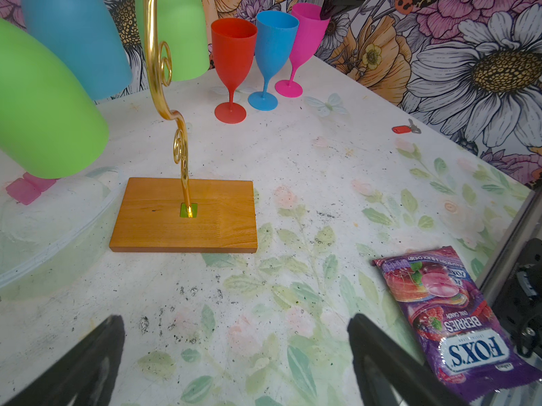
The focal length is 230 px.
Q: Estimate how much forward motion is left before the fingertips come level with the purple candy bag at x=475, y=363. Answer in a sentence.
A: Only counting the approach direction, the purple candy bag at x=475, y=363 is forward of the fingertip plane by 0.101 m.
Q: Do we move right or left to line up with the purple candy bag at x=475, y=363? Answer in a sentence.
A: Horizontally, the purple candy bag at x=475, y=363 is offset from the gripper to the right.
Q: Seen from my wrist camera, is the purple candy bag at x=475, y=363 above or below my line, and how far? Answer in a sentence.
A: The up/down move of the end effector in its own frame that lines it up with the purple candy bag at x=475, y=363 is 0.202 m down.
